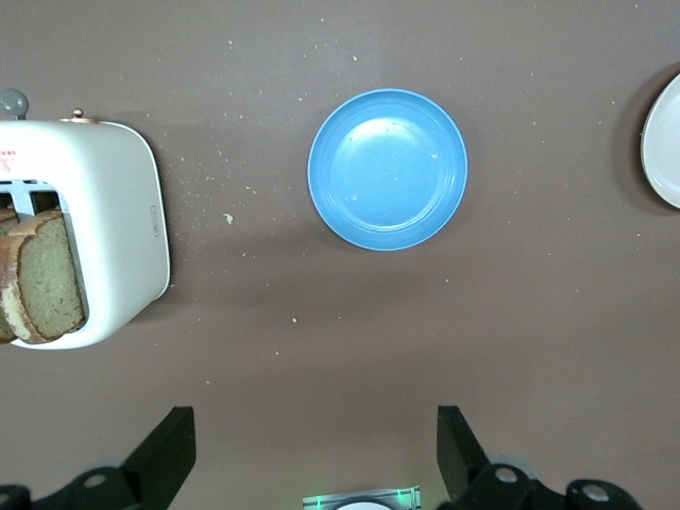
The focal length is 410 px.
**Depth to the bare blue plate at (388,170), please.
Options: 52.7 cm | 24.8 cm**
52.7 cm

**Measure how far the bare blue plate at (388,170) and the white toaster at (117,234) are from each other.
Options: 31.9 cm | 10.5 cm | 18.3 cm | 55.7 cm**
31.9 cm

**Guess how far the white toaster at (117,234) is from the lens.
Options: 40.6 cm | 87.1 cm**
40.6 cm

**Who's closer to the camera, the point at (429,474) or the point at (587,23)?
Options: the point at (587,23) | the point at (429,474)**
the point at (587,23)

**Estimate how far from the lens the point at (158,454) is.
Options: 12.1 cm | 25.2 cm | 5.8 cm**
12.1 cm

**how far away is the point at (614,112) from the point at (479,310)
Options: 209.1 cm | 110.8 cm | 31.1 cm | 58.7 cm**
31.1 cm

